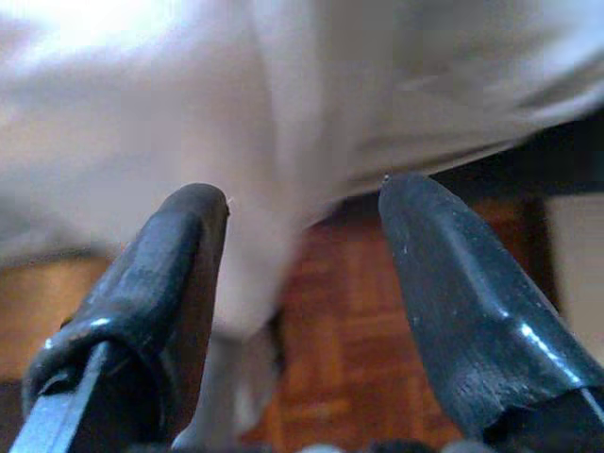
**Does the gap between the lens and the surface at (x=466, y=394) exceed 9 centimeters?**
No.

**Does the gap between the lens and the surface at (x=124, y=349) exceed 4 centimeters?**
Yes.

**Does the gap between the lens and the surface at (x=539, y=371) exceed 3 centimeters?**
Yes.

**Does the gap between the lens and the surface at (x=348, y=302) exceed 200 centimeters?**
No.

**Does the gap between the lens and the surface at (x=514, y=263) exceed 4 centimeters?**
Yes.

**Does the gap between the lens and the surface at (x=310, y=394) exceed 100 centimeters?**
No.

**At what distance from the camera does the surface at (x=117, y=263) appear? Answer in centimeters. Roughly is fine.**
6 centimeters.

